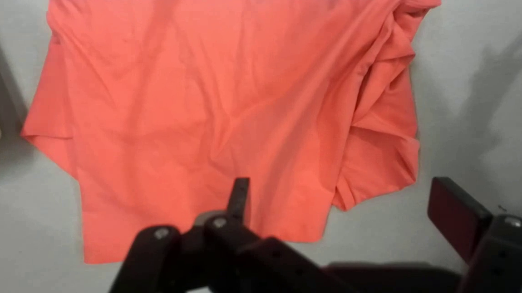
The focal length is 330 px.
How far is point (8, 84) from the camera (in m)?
0.36
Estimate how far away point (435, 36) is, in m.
0.36
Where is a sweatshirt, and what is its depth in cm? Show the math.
Location: (200, 109)
Opposite edges: (22, 128), (416, 123)
Apparent size = √((416 − 22)² + (128 − 123)²) = 394 px
True size ≈ 41.9 cm
Depth = focal length × true size ÷ apparent size = 330 × 41.9 ÷ 394 = 35.1 cm
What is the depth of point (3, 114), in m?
0.37
